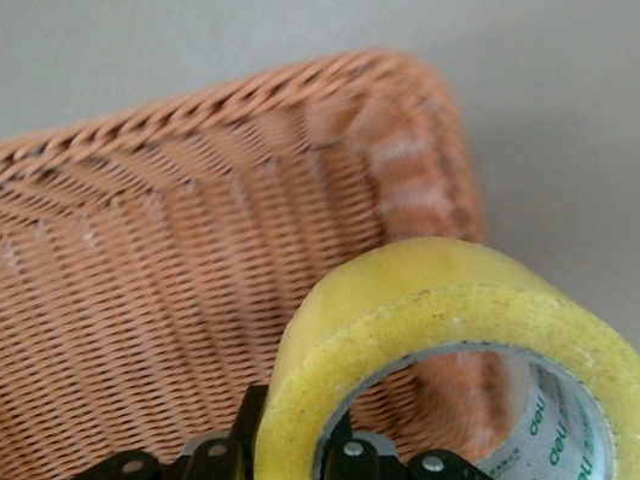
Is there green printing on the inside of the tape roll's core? Yes, there is.
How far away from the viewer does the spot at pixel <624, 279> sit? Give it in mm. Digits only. 268
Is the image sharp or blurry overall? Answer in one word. Blurry
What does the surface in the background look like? It is a plain, smooth grey surface.
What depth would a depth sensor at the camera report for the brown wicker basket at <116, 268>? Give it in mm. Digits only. 258
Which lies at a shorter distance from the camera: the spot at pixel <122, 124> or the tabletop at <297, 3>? spot at pixel <122, 124>
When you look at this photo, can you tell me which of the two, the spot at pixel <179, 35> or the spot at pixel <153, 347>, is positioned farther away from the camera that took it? spot at pixel <153, 347>
